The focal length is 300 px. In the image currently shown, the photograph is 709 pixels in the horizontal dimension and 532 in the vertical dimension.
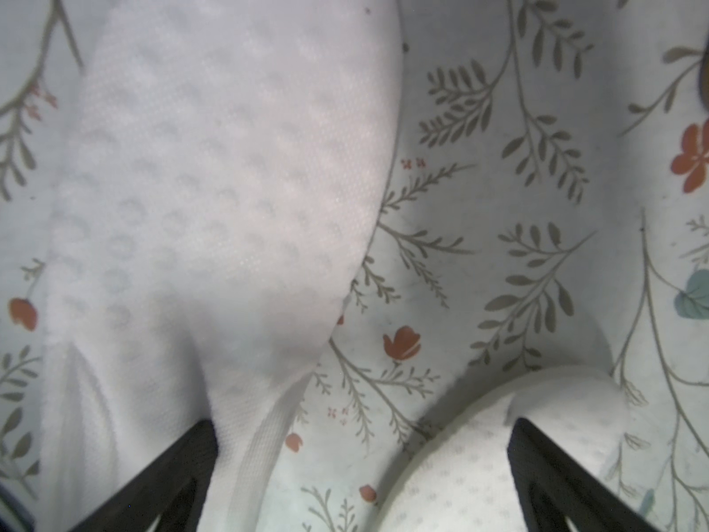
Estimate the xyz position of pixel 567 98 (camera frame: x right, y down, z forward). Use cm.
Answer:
(5.7, -4.2, 7.8)

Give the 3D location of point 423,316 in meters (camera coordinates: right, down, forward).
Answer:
(0.021, 0.014, 0.091)

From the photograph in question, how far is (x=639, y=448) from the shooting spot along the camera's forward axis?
116 mm

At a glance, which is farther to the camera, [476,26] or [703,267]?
[703,267]

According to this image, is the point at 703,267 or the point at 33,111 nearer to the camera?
the point at 33,111

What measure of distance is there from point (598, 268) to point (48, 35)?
153mm

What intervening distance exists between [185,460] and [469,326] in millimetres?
88

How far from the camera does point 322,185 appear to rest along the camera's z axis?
0.077 m

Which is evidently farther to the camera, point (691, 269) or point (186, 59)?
point (691, 269)

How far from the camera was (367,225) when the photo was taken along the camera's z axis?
82 mm

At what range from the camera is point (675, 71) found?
78 millimetres

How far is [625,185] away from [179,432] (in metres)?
0.150

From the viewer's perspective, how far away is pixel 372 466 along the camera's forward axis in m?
0.105

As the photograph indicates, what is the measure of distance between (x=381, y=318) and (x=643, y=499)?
0.145 m

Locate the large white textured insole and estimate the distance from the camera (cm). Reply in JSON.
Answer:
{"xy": [222, 184], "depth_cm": 7.4}

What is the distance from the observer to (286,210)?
3.07 inches

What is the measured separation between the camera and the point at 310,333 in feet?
0.292

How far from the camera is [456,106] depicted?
2.99 inches
